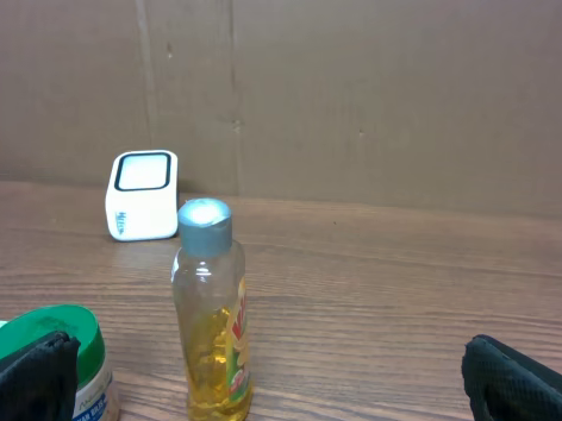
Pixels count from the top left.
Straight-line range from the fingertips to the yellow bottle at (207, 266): 13.7 cm.
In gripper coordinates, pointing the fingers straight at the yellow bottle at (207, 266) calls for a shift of 4.3 cm left and 5.1 cm down.
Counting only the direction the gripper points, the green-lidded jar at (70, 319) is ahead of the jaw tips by 12.8 cm.
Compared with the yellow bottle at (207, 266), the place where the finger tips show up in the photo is lower.
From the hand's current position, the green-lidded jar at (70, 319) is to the left.
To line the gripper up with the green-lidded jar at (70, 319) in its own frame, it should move 13.9 cm left and 9.8 cm down.
